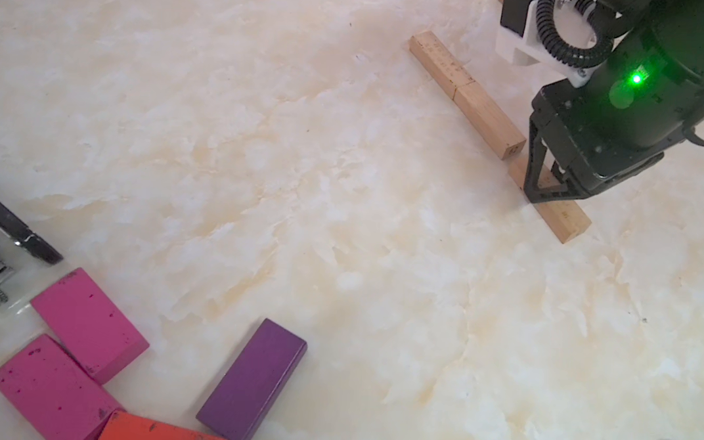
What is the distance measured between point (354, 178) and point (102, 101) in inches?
8.00

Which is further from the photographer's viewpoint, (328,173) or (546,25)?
(328,173)

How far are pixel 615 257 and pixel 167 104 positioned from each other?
377 mm

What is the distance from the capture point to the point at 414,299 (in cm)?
30.2

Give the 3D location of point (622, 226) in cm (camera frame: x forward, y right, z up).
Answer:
(33.6, 22.7, -0.5)

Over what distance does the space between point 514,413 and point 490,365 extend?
0.100ft

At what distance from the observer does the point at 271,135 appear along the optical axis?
0.372 m

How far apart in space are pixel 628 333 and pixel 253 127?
324 mm

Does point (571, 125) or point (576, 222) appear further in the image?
point (576, 222)

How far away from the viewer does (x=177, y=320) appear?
0.295m

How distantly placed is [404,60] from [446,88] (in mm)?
55

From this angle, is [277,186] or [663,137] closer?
[663,137]

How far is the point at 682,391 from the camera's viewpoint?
0.881ft

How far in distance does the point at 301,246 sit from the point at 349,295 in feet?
0.157

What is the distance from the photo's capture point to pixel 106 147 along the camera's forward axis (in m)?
0.362

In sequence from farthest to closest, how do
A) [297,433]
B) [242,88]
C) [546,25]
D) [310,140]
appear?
[242,88]
[310,140]
[297,433]
[546,25]

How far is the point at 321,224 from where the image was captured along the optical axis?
331 mm

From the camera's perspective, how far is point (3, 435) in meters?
0.264

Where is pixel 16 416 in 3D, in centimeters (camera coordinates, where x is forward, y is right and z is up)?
(26.8, -17.1, -9.6)

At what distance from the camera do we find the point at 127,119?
0.376m

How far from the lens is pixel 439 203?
0.342 metres

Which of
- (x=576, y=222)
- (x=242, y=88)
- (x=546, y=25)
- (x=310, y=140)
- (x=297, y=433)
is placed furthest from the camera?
(x=242, y=88)

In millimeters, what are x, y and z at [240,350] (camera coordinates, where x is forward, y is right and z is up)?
(272, -61, -70)
